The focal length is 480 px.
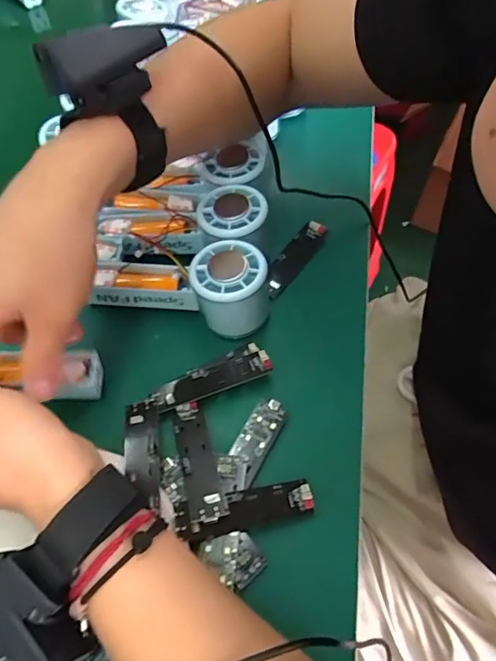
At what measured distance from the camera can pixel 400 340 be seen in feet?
1.691

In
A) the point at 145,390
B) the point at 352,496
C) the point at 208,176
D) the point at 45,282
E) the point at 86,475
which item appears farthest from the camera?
the point at 208,176

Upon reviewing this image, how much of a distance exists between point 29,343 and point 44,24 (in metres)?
0.654

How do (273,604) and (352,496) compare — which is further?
(352,496)

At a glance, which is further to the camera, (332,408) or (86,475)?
(332,408)

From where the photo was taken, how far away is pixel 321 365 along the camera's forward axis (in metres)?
0.380

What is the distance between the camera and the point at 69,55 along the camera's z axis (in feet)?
0.830

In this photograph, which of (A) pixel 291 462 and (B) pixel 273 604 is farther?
(A) pixel 291 462

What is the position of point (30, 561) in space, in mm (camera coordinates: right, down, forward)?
(-104, 111, 233)

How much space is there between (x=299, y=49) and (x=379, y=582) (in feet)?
1.488

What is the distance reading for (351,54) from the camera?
36.8cm

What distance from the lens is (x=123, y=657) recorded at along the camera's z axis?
0.215 metres

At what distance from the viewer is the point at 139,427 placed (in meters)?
0.332

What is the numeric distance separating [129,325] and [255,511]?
183 mm

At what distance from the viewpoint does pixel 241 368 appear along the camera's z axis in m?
0.366

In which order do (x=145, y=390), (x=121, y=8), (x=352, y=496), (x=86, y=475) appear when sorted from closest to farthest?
(x=86, y=475), (x=352, y=496), (x=145, y=390), (x=121, y=8)

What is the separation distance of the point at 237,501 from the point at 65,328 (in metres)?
0.151

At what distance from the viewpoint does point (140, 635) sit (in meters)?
0.218

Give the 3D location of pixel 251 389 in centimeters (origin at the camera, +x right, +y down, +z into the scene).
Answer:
(0.3, 4.6, 37.4)

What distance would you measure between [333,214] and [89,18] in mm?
1199

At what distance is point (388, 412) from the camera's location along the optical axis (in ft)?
1.593

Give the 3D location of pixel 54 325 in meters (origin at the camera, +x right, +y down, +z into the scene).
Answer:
(-0.112, -0.003, 0.280)

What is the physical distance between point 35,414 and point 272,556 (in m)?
0.171
